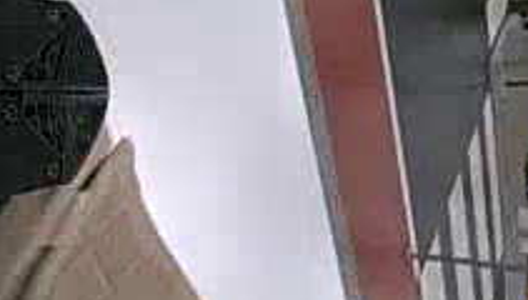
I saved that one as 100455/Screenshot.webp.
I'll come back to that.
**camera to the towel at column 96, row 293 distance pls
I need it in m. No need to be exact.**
0.3

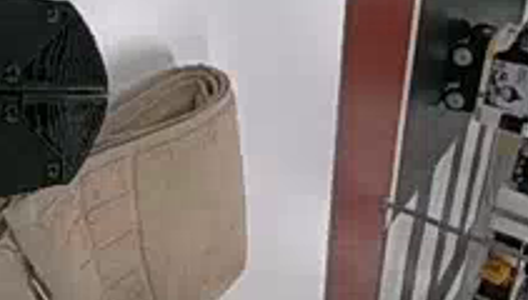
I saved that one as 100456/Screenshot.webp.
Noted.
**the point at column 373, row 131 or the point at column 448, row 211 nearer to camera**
point at column 373, row 131

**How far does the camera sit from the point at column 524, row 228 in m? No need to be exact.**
7.4

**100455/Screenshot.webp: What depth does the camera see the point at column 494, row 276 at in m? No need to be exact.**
6.7

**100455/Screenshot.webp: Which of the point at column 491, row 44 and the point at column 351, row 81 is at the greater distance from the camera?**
point at column 491, row 44

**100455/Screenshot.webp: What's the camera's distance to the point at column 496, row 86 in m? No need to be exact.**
6.5

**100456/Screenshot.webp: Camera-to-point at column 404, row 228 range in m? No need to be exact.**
4.4

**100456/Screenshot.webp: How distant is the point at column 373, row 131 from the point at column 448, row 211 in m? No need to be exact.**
3.1

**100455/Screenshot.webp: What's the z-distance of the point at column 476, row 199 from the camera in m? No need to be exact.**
5.7

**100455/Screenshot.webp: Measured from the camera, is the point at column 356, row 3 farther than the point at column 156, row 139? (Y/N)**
Y

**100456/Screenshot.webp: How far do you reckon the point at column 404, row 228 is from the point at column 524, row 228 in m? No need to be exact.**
3.9

